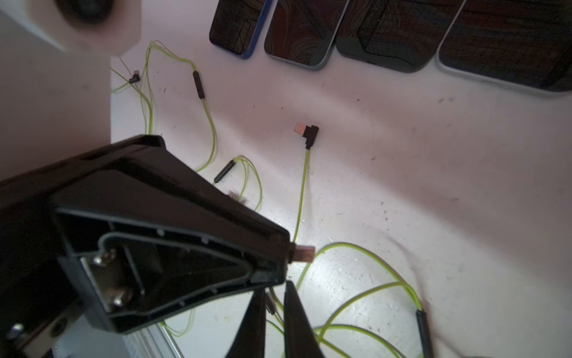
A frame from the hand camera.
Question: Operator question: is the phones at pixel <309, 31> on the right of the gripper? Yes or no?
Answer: Yes.

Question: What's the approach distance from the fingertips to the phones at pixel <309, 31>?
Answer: Roughly 15.5 cm.

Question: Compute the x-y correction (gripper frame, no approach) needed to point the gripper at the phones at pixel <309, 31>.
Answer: Right 2.8 cm and up 11.8 cm.

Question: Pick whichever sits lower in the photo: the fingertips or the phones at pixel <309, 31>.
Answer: The fingertips.

